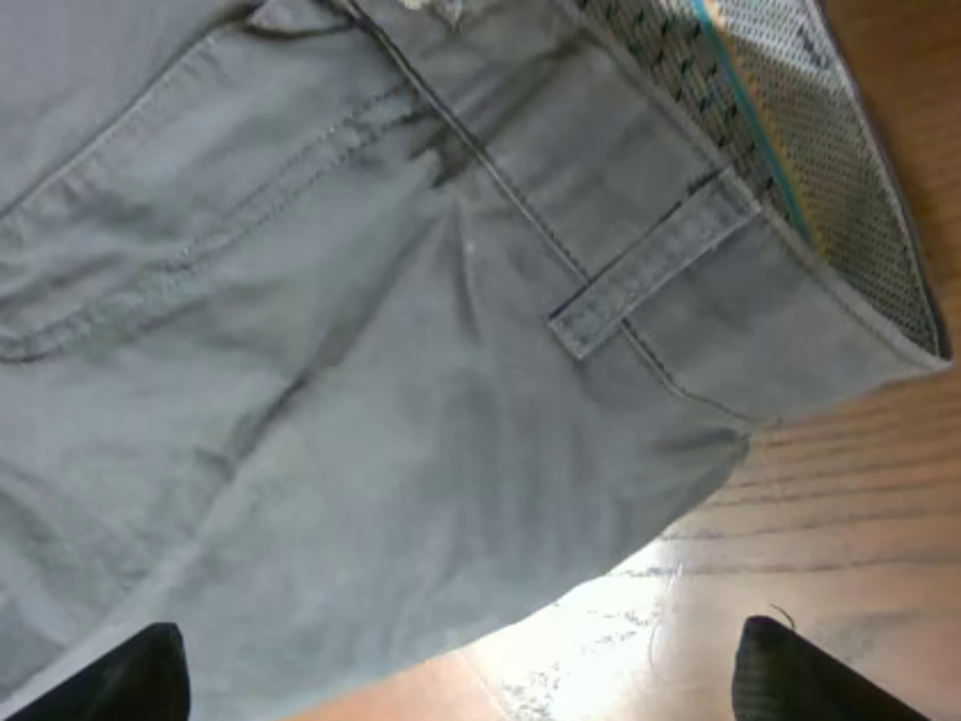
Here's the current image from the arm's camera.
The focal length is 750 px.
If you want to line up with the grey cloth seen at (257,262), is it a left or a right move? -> left
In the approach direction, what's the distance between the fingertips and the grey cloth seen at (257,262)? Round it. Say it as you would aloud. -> five inches
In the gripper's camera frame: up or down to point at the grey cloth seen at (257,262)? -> up
